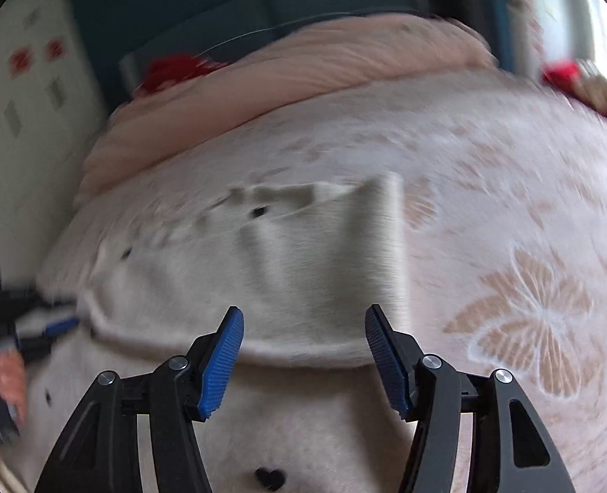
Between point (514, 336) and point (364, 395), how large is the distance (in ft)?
0.363

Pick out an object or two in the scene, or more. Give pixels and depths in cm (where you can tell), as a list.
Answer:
- cream knitted cardigan (311,259): 22.2 cm
- pink duvet (302,87): 62.9 cm
- bed (533,200)

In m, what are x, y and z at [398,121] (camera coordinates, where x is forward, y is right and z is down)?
(0.406, 0.171, -0.225)

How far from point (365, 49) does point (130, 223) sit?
818mm

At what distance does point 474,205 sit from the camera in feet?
0.717

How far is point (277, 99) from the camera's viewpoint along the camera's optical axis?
631 millimetres

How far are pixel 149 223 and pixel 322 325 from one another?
361 mm

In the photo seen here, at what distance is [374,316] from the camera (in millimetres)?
109

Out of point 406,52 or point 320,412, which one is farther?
point 406,52

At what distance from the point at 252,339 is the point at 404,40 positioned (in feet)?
3.315

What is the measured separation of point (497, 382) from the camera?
56mm

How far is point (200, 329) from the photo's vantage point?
0.205m

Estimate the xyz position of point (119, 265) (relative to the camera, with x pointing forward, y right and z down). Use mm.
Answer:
(326, -283, 29)

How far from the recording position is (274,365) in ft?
0.548

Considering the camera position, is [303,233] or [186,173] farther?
[186,173]

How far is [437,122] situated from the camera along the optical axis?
1.214ft

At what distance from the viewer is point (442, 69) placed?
67.4 cm

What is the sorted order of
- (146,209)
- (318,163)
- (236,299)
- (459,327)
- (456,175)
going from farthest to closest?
(146,209) > (318,163) > (456,175) > (236,299) > (459,327)
